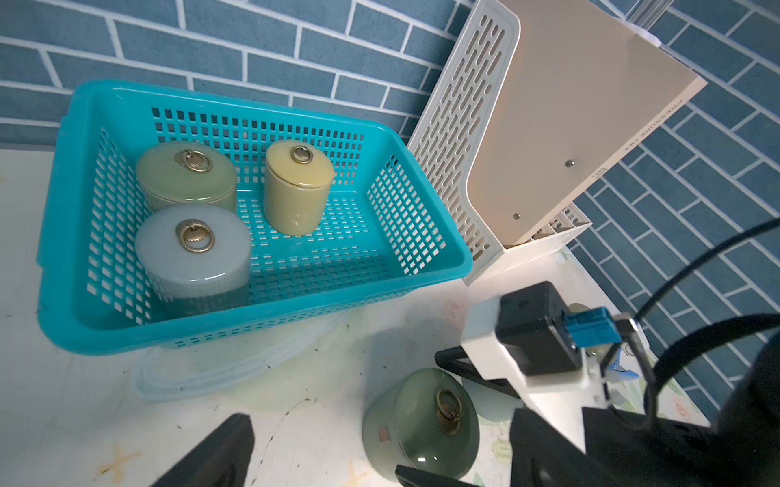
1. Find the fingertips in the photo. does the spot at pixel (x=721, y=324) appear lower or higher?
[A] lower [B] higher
[B] higher
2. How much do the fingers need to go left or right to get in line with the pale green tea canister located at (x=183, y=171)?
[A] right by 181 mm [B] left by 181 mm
[B] left by 181 mm
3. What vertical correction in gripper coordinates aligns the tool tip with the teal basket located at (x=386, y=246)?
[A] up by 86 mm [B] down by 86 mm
[B] down by 86 mm
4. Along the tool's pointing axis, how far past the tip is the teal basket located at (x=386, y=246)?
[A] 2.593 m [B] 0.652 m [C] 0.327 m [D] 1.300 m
[C] 0.327 m
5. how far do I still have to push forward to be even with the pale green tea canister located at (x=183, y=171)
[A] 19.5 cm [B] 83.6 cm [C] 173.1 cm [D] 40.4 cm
[A] 19.5 cm
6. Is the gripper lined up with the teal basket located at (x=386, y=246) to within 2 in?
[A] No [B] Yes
[A] No
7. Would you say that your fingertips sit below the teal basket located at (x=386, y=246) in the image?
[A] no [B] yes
[B] yes
